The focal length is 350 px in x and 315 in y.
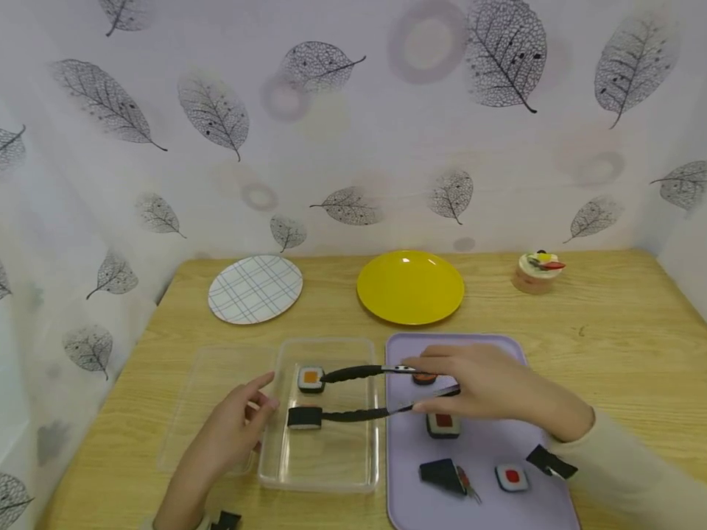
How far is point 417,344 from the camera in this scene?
59.5cm

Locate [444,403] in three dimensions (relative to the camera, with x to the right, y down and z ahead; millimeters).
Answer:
(105, 180, 416)

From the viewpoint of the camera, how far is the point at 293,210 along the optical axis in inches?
26.76

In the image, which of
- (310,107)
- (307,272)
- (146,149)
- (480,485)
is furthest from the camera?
(307,272)

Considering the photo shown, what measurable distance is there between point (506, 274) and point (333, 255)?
0.35m

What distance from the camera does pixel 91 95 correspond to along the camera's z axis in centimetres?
50.9

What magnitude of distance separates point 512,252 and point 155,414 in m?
0.74

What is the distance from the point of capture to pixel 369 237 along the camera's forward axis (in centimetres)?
72.2

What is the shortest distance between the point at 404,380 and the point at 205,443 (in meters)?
0.31

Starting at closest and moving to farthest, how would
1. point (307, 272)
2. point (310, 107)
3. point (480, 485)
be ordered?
point (480, 485) → point (310, 107) → point (307, 272)

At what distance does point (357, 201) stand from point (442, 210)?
0.16m

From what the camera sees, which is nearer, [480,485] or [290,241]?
[480,485]

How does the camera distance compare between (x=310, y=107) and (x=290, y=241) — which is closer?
(x=310, y=107)

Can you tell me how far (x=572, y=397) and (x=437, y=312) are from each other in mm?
273

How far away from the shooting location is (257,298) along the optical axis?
700mm

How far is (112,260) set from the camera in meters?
0.58

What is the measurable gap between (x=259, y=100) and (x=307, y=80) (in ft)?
0.27

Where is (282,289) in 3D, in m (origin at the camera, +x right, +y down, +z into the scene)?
(-0.147, 0.057, 0.712)

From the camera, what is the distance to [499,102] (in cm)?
51.6

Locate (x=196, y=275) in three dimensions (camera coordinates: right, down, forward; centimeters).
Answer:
(-35.6, 2.8, 76.7)

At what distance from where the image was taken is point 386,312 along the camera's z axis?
0.63 m

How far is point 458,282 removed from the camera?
2.161 feet
